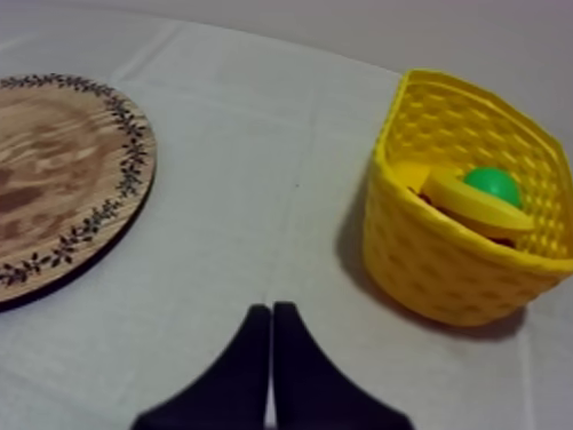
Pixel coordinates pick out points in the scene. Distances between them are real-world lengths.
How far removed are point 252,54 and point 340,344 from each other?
41.0 centimetres

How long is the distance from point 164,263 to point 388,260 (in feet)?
0.53

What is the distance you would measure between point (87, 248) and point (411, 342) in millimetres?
244

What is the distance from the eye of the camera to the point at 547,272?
24.5cm

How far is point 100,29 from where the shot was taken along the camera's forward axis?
0.55 m

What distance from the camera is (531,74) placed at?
575 mm

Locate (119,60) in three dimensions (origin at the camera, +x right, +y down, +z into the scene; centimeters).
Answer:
(-20.6, -19.2, 49.9)

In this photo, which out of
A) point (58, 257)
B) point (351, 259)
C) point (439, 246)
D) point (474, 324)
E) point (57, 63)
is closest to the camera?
point (439, 246)

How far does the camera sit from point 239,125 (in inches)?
17.55

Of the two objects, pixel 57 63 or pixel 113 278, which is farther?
pixel 57 63

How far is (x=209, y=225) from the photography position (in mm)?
347

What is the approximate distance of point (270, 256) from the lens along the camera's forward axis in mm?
339

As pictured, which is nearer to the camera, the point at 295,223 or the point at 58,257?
the point at 58,257

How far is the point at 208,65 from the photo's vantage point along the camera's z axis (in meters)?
0.52

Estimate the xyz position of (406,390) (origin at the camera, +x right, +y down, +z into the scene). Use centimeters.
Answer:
(8.2, 12.1, 28.1)

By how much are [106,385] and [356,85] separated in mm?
461

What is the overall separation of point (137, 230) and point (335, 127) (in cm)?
24.8

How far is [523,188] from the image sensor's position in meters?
0.40

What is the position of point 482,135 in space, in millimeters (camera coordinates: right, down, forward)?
(199, -81, 418)

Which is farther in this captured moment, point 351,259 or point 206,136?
point 206,136

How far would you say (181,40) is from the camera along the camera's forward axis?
0.56m

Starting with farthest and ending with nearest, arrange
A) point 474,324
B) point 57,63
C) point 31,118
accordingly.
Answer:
point 57,63 > point 31,118 > point 474,324

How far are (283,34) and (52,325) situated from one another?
506 millimetres
